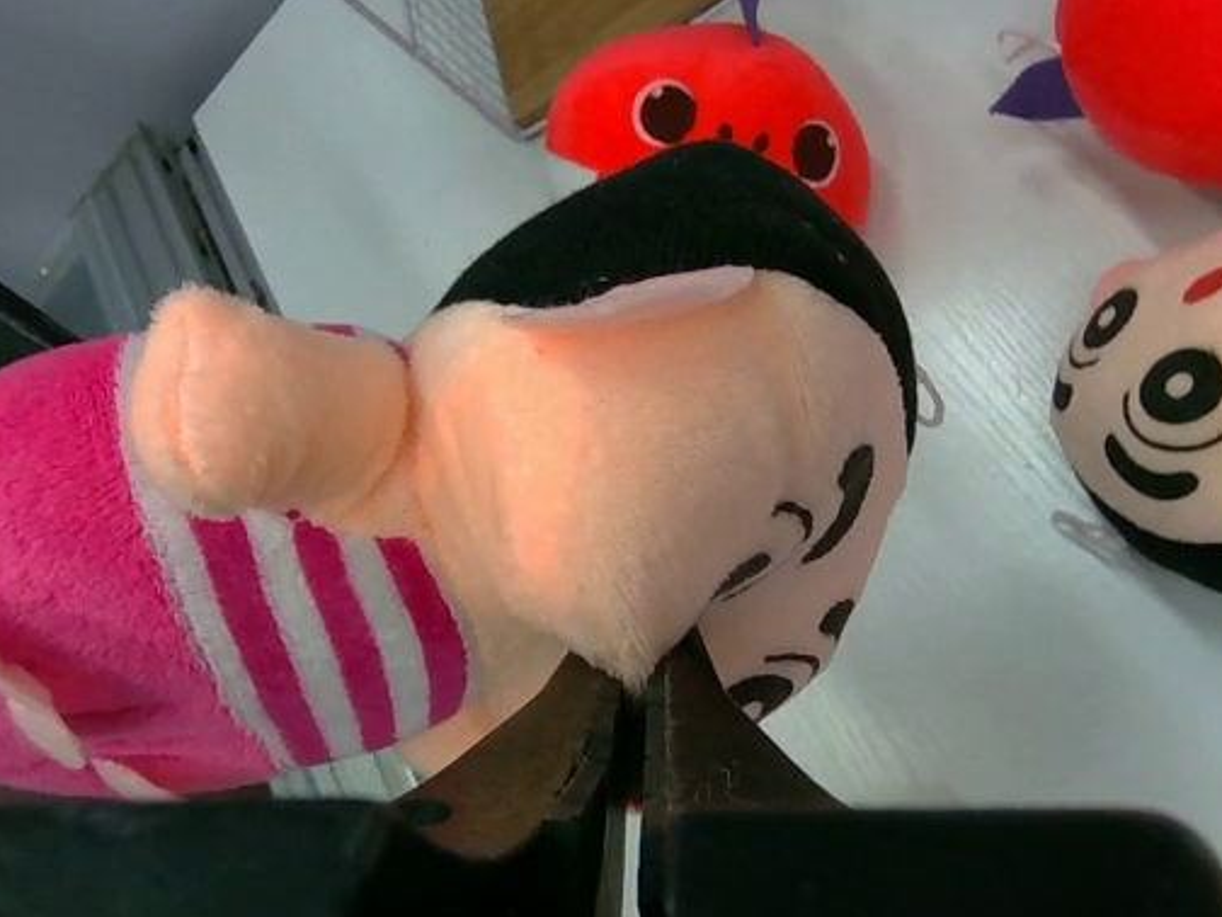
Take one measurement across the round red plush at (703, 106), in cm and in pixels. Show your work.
Real size ≈ 11.3 cm
Edge pixels: (567, 79), (864, 139)
Apparent size = √((864 - 567)² + (139 - 79)²) = 303 px
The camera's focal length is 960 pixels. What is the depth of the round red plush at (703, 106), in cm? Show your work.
Depth = focal length × real size / apparent size = 960 × 11.3 / 303 = 35.8 cm
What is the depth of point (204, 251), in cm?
65.5
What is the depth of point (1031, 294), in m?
0.362
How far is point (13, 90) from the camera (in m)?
0.638
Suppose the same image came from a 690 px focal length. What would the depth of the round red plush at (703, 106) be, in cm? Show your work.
Depth = focal length × real size / apparent size = 690 × 11.3 / 303 = 25.7 cm
